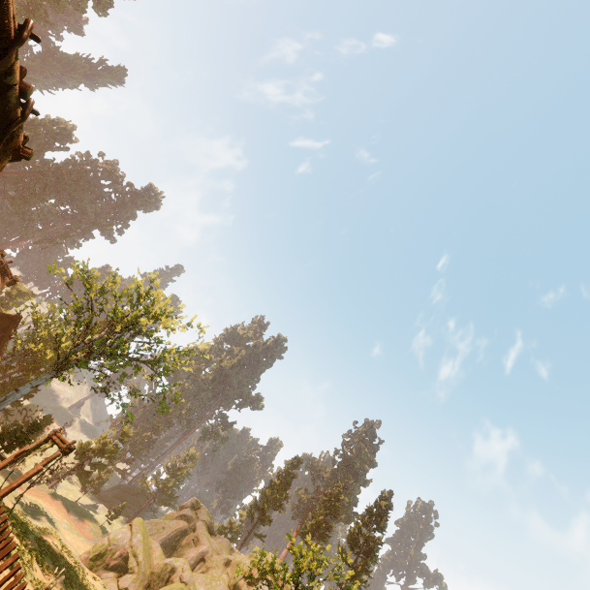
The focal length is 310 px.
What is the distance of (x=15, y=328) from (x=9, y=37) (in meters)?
36.1

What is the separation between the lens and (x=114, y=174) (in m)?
75.7

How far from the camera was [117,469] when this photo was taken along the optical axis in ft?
215

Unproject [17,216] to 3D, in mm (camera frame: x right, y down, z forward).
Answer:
(-61131, -17416, 68521)

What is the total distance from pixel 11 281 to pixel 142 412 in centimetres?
6051

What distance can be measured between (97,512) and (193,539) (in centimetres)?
2182

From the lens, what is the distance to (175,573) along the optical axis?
3020 cm

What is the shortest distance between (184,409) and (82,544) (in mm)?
43517

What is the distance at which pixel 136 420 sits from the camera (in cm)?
7537

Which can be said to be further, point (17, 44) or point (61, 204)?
point (61, 204)

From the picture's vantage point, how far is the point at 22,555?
47.5ft

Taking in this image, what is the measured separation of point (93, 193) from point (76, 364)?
244 feet

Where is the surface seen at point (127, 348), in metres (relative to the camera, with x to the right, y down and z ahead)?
(-11.57, 3.64, 21.55)

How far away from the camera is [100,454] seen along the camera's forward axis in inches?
1792

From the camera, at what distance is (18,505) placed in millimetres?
28931

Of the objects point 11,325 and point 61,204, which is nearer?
point 11,325

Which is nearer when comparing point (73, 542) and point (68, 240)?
point (73, 542)

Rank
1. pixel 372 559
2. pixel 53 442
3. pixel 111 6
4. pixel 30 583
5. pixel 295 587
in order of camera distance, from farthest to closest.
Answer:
pixel 111 6
pixel 372 559
pixel 295 587
pixel 53 442
pixel 30 583

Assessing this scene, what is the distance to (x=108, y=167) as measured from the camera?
240 feet

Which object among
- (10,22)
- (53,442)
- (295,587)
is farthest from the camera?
(295,587)

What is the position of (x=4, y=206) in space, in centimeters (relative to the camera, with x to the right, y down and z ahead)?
(-6811, -2077, 7276)

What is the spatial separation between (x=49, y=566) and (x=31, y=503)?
1890 cm

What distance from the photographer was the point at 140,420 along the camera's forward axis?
248 feet
